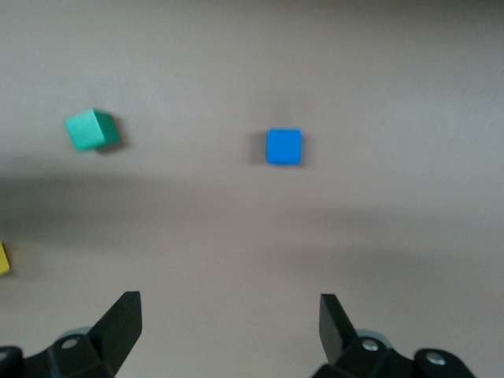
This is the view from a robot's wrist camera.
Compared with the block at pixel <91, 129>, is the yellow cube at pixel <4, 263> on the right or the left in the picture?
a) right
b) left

b)

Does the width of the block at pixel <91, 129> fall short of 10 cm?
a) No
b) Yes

b)

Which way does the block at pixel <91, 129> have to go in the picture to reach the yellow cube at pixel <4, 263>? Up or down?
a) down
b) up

a)

